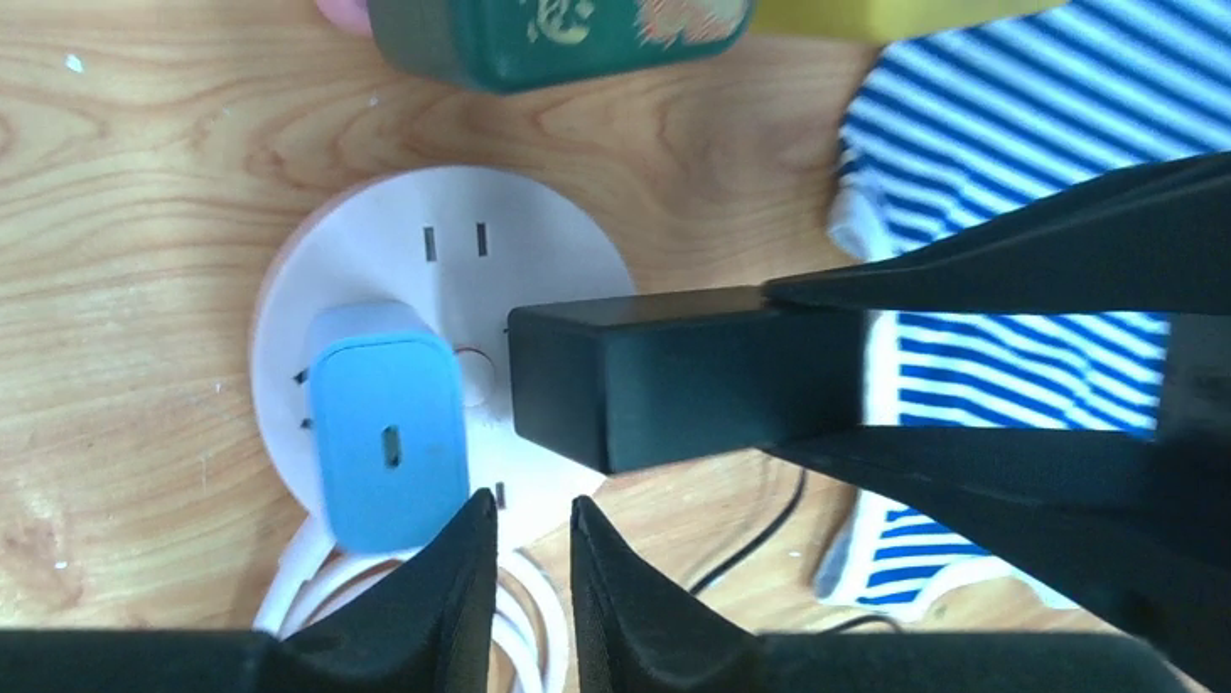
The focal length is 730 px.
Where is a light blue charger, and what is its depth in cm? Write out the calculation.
Pixel: (383, 371)
Opposite edges: (314, 436), (463, 417)
Apparent span = √((463 − 314)² + (436 − 417)²) = 150 px
Physical span ≈ 2.7 cm
Distance = focal length × physical span ÷ apparent span = 730 × 2.7 ÷ 150 = 13.1 cm
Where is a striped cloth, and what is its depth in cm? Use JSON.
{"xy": [1009, 108], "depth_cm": 24.8}
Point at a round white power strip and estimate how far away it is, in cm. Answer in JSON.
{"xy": [457, 240], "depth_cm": 17.2}
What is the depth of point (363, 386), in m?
0.129
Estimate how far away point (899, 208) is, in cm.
25.0
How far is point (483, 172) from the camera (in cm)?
17.1
